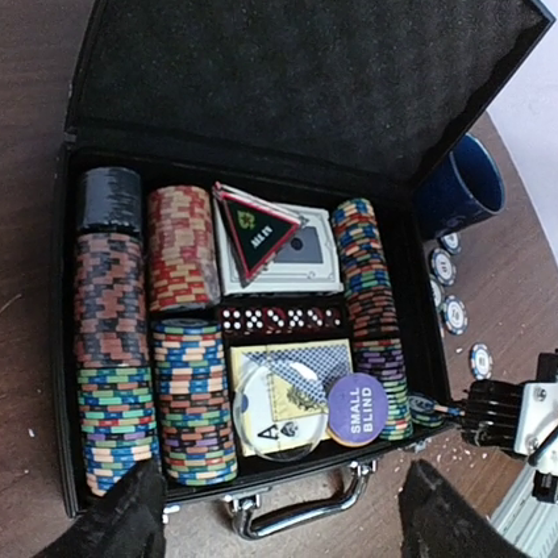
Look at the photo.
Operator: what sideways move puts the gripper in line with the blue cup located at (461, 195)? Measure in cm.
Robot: right by 15.2
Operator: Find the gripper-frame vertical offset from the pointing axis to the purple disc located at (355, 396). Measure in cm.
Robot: down by 11.1
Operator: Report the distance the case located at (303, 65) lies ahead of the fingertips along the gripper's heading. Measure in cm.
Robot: 22.2
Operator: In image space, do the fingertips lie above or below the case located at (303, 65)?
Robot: Below
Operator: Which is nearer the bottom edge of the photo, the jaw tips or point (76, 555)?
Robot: Point (76, 555)
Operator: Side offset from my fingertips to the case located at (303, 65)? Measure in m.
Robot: right by 0.012
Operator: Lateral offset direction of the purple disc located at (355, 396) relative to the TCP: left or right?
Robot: right
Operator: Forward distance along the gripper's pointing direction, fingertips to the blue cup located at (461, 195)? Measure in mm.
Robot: 284
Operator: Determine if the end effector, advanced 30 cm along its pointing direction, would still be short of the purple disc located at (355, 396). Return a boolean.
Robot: False
